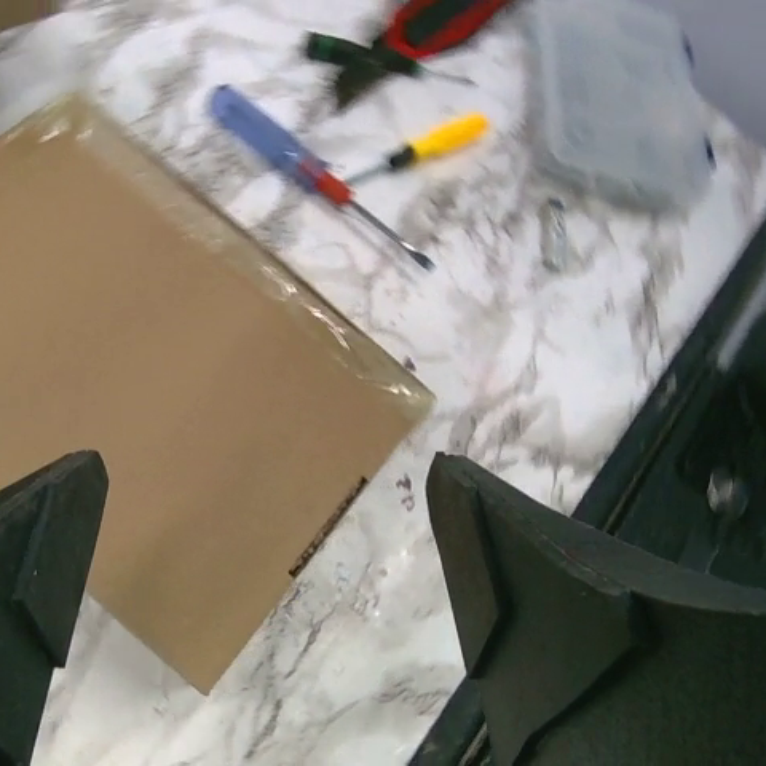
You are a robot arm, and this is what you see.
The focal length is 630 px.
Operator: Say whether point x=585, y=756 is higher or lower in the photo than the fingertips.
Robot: In the photo, point x=585, y=756 appears lower than the fingertips.
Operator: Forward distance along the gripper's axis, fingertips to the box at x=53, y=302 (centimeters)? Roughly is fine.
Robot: 14 centimeters ahead.
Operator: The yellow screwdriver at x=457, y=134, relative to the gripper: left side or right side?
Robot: Right, that's it.
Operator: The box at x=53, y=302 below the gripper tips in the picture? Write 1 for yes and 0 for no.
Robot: 0.
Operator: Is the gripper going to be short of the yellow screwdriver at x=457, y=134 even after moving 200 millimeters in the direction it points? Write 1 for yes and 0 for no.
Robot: 1
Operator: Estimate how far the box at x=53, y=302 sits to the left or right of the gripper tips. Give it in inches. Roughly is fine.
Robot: Estimate: 4 inches to the left.
